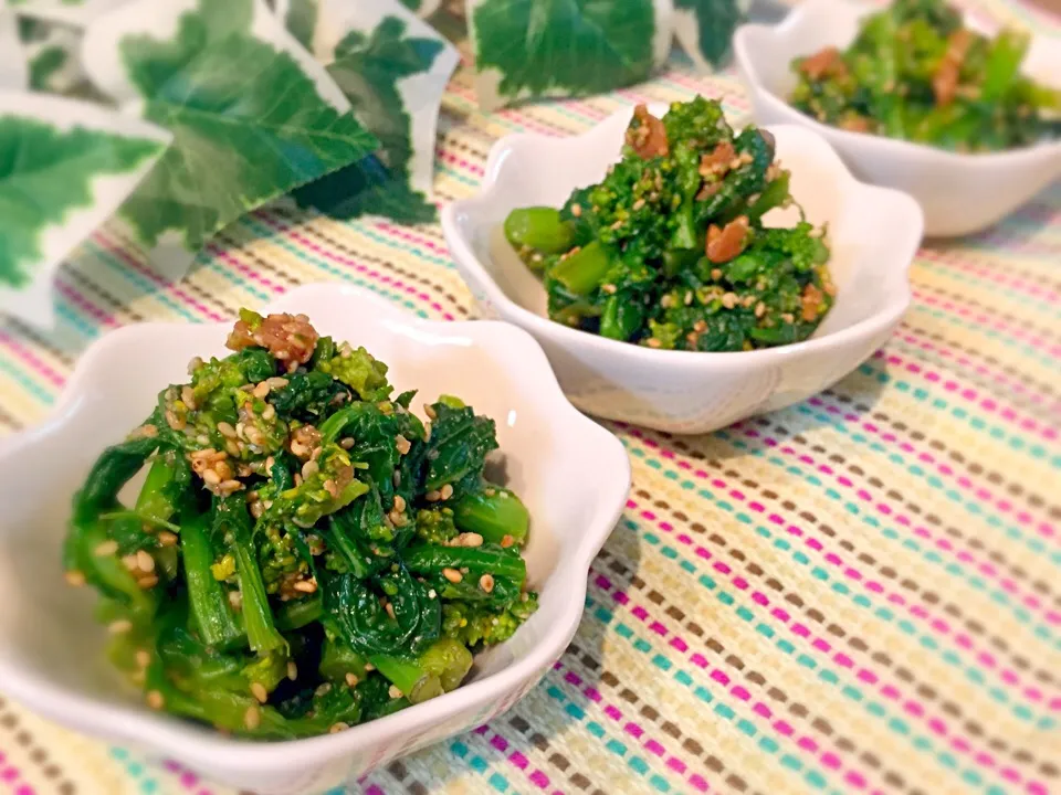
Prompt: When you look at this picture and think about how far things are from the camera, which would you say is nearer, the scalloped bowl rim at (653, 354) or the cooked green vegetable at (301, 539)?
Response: The cooked green vegetable

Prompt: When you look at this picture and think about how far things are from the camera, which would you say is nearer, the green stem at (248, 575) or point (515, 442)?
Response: The green stem at (248, 575)

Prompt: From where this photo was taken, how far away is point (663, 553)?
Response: 25.5 centimeters

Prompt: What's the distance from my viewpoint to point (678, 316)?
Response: 26.9 centimeters

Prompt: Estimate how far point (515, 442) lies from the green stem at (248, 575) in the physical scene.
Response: 6.7 centimeters

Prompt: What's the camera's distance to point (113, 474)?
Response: 21.5 centimeters

